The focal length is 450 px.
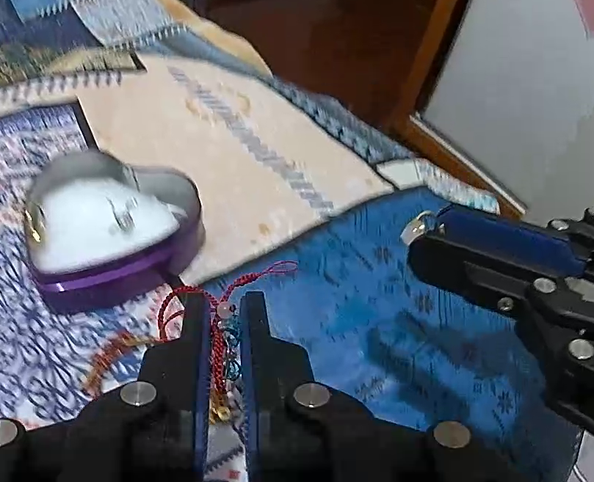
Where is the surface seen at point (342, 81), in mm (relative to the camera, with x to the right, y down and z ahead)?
(180, -584, 1600)

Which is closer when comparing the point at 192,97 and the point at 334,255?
the point at 334,255

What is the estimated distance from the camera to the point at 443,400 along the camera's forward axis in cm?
21.1

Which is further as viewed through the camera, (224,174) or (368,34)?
(368,34)

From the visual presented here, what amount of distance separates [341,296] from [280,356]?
0.474 feet

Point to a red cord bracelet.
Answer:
(218, 342)

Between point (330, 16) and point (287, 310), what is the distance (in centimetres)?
205.1

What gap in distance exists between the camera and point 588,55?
85.7 centimetres

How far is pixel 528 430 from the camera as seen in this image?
214 millimetres

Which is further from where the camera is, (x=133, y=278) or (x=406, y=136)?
(x=406, y=136)

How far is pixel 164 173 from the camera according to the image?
24.5 cm

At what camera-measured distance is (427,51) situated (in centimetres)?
114.7

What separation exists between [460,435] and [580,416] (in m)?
0.041

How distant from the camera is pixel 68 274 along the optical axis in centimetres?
18.7

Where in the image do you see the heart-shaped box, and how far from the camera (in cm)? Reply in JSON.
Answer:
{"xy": [110, 227], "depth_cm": 22.8}

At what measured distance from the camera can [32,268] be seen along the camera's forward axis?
0.608ft

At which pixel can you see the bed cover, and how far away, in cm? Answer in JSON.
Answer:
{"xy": [374, 330], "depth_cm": 22.9}

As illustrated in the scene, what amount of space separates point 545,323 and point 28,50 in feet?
1.371

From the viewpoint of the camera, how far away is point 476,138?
1.209m

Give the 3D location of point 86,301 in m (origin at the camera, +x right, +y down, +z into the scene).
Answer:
(-0.101, 0.031, 0.202)
